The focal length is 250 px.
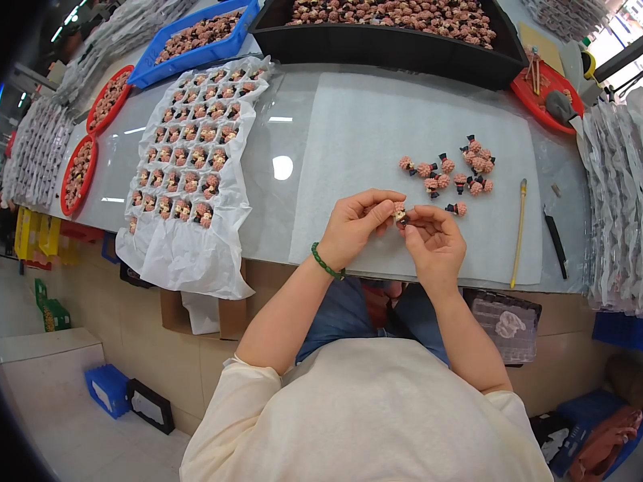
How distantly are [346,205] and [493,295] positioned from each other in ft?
3.056

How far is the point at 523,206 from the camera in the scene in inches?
11.39

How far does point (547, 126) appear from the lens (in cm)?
29.9

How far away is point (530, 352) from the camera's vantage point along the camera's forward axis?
0.693m

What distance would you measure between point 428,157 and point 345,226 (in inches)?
6.92

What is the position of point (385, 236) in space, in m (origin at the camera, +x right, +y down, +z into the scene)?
(0.086, -0.006, 0.325)

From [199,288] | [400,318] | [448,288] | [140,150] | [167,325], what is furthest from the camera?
[167,325]

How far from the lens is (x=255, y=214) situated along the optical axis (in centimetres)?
36.6

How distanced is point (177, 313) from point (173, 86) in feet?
3.309

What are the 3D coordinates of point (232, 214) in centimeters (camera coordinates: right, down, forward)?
(-12.9, -3.8, 34.2)

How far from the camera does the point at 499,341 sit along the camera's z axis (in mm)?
799

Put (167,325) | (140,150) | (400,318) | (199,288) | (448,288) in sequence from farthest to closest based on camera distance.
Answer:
(167,325) → (400,318) → (140,150) → (199,288) → (448,288)

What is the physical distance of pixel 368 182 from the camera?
341mm

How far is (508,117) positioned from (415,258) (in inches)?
13.45

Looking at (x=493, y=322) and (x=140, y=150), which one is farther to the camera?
(x=493, y=322)

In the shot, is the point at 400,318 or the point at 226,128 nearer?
the point at 226,128

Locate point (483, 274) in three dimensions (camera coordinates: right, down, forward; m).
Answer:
(0.232, 0.049, 0.299)

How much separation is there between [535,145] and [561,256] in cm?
21.0

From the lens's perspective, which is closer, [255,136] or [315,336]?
[255,136]

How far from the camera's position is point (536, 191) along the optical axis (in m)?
0.291

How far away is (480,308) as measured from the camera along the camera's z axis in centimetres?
86.2

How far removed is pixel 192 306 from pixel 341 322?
861mm

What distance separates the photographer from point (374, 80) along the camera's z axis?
359mm
